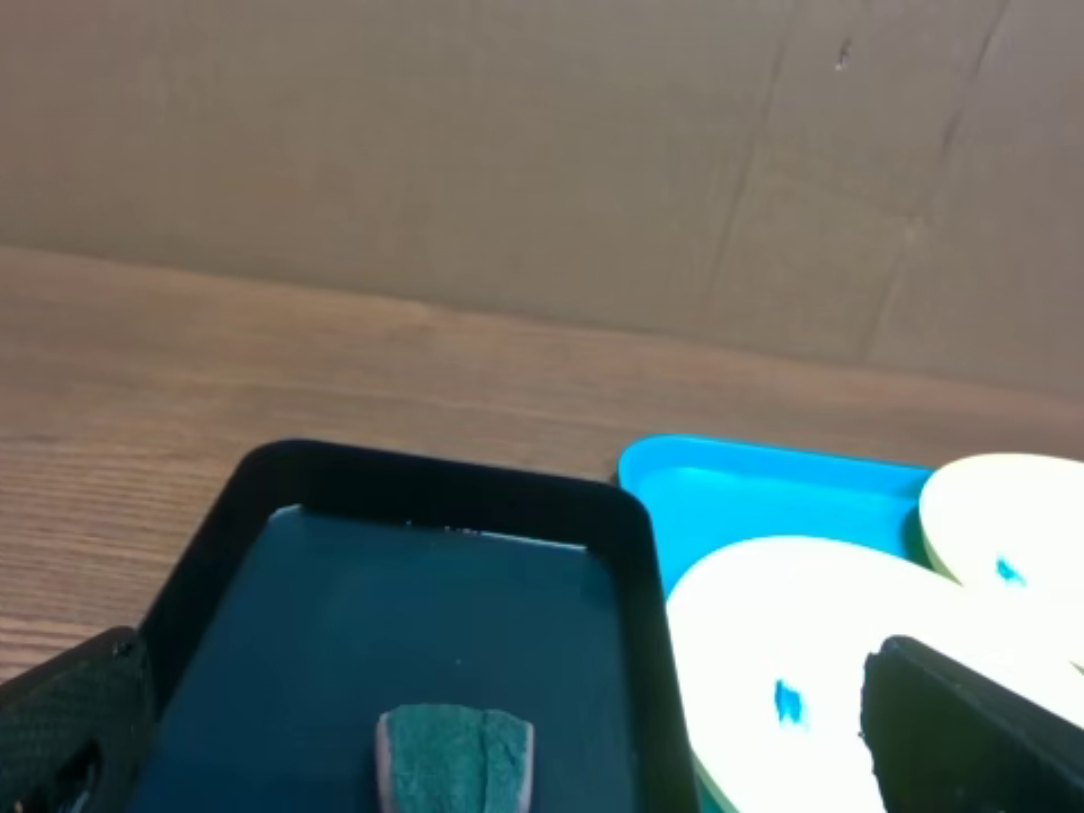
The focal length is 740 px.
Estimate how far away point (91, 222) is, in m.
0.602
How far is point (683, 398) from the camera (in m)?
0.530
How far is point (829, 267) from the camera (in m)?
0.594
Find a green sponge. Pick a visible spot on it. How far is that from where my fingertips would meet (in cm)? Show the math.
Where the fingertips would meet: pixel (503, 668), depth: about 9.5 cm
Green sponge: pixel (452, 757), depth: about 23.1 cm
Forward = object depth - fingertip depth = 23.1 - 9.5 = 13.6 cm
Right of the fingertips: about -1.8 cm
Down from the fingertips: about 7.7 cm
Distance = sqrt(forward^2 + right^2 + down^2) = sqrt(13.6^2 + (-1.8)^2 + 7.7^2) = 15.7 cm
